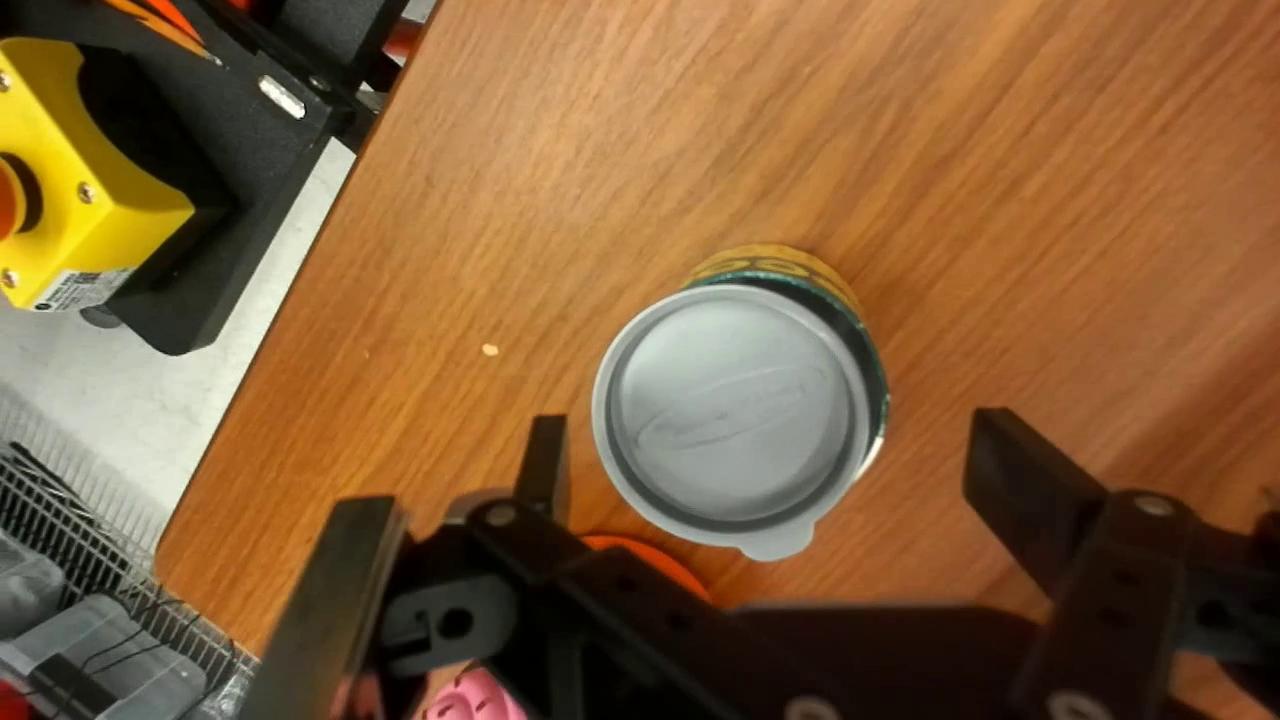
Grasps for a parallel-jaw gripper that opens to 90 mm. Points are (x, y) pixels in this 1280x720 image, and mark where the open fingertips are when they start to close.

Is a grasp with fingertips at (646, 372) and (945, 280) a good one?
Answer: No

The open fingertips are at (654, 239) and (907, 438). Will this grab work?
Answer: Yes

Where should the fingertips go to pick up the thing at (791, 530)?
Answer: [[597, 332], [904, 425]]

